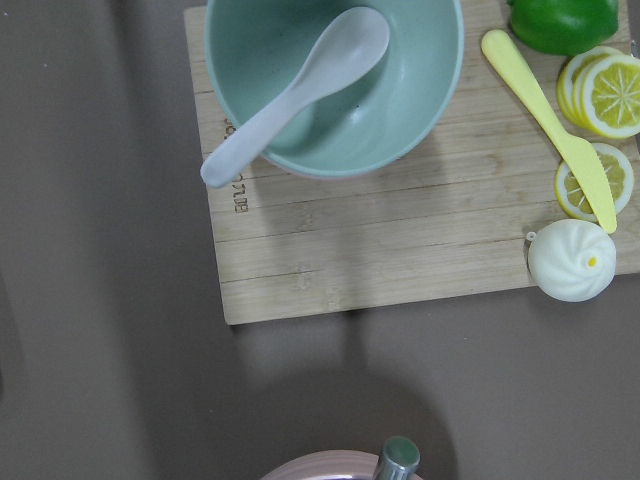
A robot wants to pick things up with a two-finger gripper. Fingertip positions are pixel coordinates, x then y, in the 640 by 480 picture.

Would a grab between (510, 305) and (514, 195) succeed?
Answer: No

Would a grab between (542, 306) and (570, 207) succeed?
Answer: Yes

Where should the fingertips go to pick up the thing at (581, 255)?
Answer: [[553, 311], [573, 205]]

